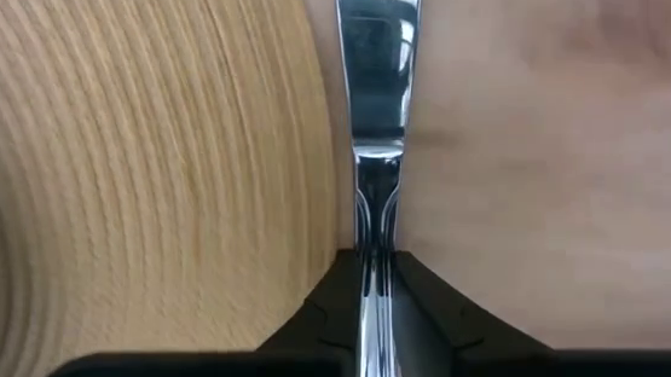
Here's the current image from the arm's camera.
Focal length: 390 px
Query: How far does the camera sit from the point at (456, 257)?
Result: 10.1 cm
Query: So how far is the point at (400, 291) from the point at (441, 149)?
Result: 3.5 cm
Query: Looking at this photo, what's the depth of the point at (620, 330)?
Result: 10.9 cm
Query: Please estimate how far the point at (250, 302) lies from the point at (247, 125).
Result: 4.7 cm
